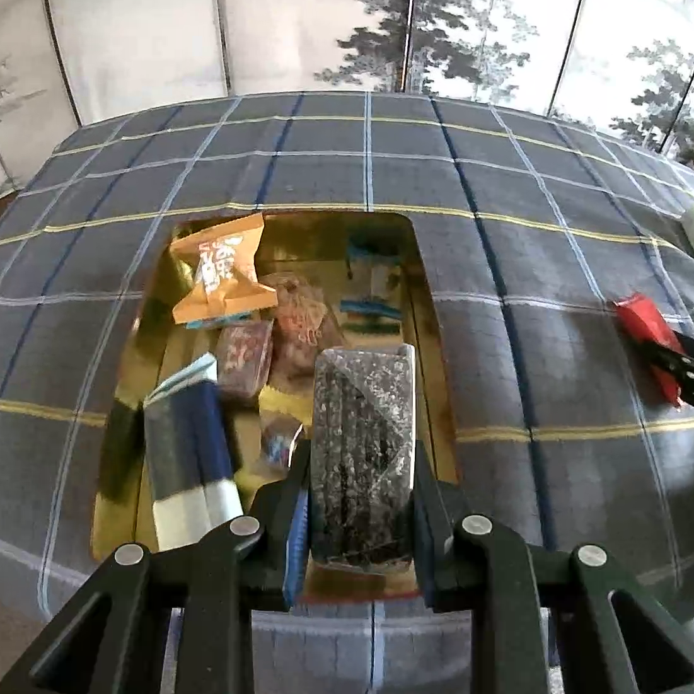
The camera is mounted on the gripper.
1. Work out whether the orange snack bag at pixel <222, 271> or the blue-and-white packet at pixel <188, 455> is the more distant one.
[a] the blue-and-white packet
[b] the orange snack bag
b
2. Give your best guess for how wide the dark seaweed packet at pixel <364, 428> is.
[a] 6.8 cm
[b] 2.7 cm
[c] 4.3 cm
b
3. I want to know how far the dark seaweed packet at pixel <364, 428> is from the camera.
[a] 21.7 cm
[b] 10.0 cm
b
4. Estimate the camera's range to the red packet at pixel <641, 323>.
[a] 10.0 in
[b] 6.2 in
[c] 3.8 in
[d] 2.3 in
a
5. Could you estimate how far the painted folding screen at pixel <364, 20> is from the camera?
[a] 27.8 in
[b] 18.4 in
a
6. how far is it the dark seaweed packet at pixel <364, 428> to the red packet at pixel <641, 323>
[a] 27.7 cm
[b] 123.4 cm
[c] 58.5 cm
a
